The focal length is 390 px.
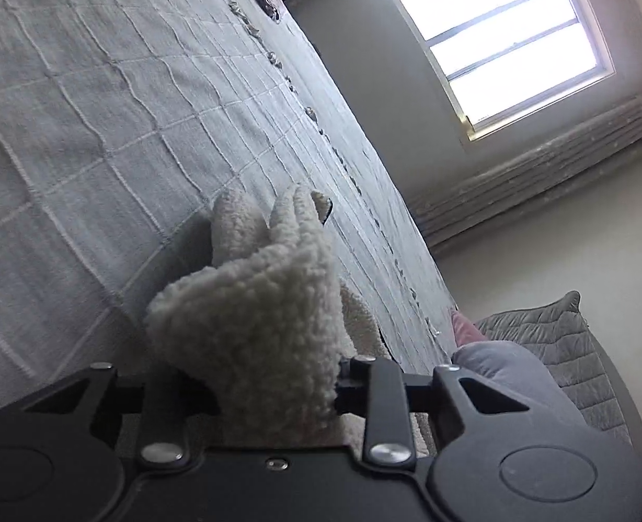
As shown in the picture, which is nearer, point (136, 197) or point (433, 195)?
point (136, 197)

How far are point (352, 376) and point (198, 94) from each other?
355 mm

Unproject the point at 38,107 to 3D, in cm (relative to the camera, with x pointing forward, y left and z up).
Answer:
(17.5, 16.9, 9.4)

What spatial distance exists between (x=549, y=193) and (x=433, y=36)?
1.314m

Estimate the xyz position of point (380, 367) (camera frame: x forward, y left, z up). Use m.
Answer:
(0.102, -0.016, -0.029)

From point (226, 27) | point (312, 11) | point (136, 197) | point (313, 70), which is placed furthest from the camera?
point (312, 11)

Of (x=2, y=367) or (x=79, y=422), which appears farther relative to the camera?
(x=2, y=367)

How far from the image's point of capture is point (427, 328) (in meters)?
1.000

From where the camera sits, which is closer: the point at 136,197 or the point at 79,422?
the point at 79,422

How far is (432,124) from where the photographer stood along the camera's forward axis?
2.346 metres

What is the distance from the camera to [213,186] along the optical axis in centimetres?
32.9

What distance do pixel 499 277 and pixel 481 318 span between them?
1.127ft

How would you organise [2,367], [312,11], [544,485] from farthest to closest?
[312,11] → [2,367] → [544,485]

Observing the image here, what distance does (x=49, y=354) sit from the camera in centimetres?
14.3

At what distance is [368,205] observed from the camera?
915mm

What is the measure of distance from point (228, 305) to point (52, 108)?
0.203 m

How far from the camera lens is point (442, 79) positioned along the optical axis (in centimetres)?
221.7

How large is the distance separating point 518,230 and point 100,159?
275.3cm

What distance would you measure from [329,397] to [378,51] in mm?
2461

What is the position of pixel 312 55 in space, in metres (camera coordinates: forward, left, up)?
(1.207, 0.015, 0.709)

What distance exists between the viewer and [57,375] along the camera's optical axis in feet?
0.468

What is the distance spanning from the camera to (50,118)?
0.183 m

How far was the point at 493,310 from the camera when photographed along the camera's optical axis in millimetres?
2083
